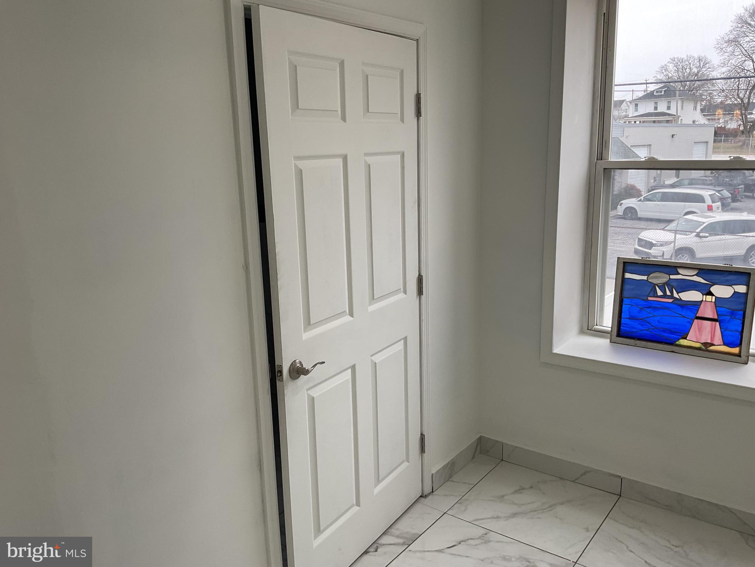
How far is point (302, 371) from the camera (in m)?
2.085
